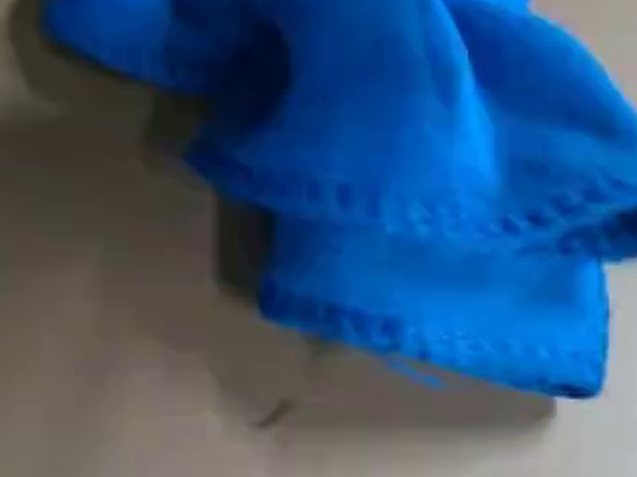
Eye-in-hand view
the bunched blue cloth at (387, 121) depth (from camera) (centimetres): 11
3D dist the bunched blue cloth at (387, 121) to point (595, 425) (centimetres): 6
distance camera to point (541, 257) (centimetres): 12
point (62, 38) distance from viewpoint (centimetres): 15
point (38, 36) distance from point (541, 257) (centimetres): 12
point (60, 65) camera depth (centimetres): 16
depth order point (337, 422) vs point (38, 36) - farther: point (38, 36)
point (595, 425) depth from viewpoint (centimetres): 12
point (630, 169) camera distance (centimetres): 11
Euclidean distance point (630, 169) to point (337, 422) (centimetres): 6
